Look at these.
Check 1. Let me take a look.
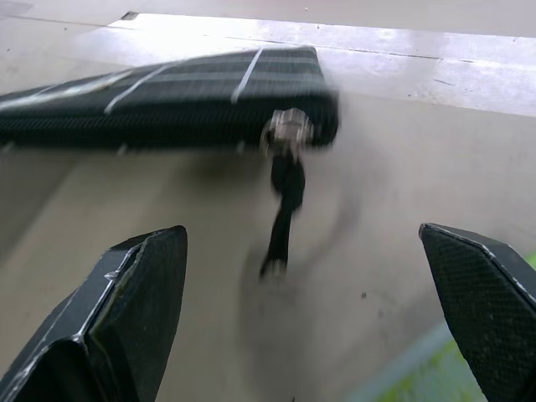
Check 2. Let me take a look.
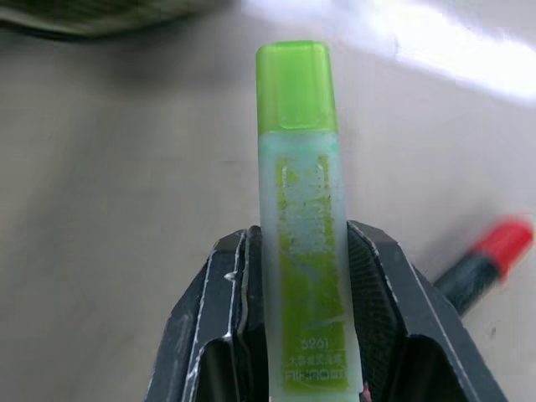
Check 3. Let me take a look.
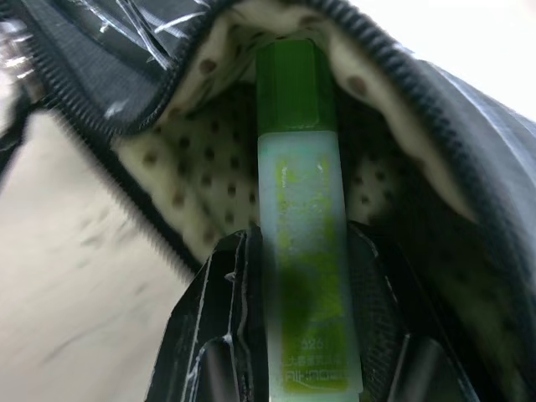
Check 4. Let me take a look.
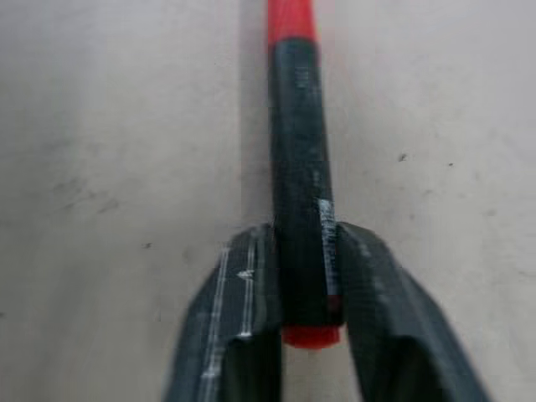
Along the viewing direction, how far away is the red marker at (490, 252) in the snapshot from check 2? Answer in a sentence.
The red marker at (490, 252) in the snapshot from check 2 sits 15.6 cm from the camera.

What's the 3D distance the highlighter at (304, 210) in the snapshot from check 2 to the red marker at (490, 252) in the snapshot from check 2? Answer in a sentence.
Taking depth into account, the highlighter at (304, 210) in the snapshot from check 2 and the red marker at (490, 252) in the snapshot from check 2 are 12.1 cm apart.

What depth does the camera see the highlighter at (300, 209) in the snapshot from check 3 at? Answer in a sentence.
The distance from the camera to the highlighter at (300, 209) in the snapshot from check 3 is 8.6 cm.

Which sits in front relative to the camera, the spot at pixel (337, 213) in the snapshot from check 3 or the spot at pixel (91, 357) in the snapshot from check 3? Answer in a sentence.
For the spot at pixel (337, 213) in the snapshot from check 3 versus the spot at pixel (91, 357) in the snapshot from check 3, closer to the camera is the spot at pixel (337, 213) in the snapshot from check 3.

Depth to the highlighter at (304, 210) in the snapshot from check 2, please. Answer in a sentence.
The highlighter at (304, 210) in the snapshot from check 2 sits 8.7 cm from the camera.

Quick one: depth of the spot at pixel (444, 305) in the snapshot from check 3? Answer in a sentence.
The camera depth at the spot at pixel (444, 305) in the snapshot from check 3 is 8.2 cm.

